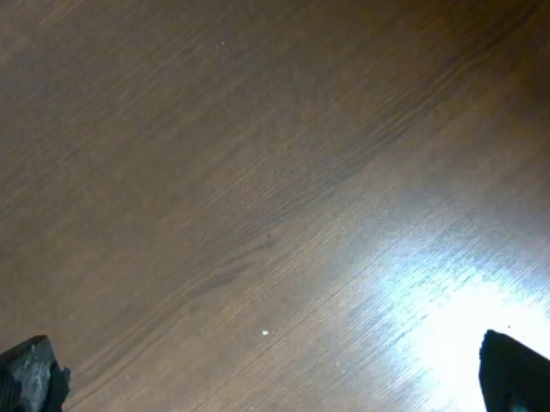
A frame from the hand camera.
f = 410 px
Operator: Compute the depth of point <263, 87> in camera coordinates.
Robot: 37.8 centimetres
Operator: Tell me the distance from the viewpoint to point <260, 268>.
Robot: 38.0 centimetres
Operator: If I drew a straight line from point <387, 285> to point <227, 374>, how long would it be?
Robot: 17.4 centimetres
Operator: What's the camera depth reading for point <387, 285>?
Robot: 40.0 centimetres
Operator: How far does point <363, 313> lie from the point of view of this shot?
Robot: 39.6 centimetres
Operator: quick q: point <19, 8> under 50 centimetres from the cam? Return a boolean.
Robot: true
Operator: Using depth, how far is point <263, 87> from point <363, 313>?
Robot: 23.4 centimetres
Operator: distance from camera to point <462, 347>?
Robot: 41.3 centimetres
